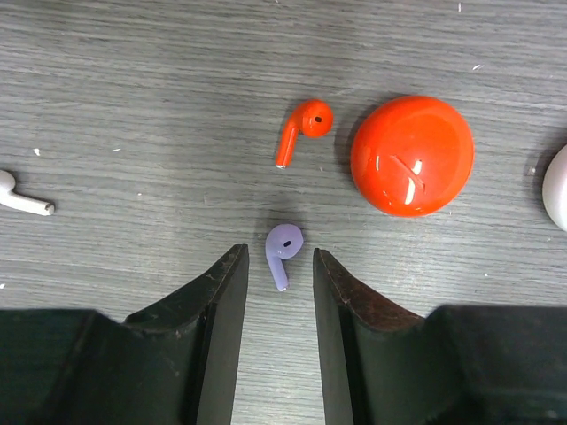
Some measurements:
measured depth of the spot at (97,117):
15.1 cm
the spot at (256,210) camera range:
16.1 cm
measured distance the spot at (324,174) to the spot at (256,210):
3.5 cm
the spot at (402,72) distance from lens:
14.5 cm
the spot at (324,174) depth (from camera):
15.6 cm
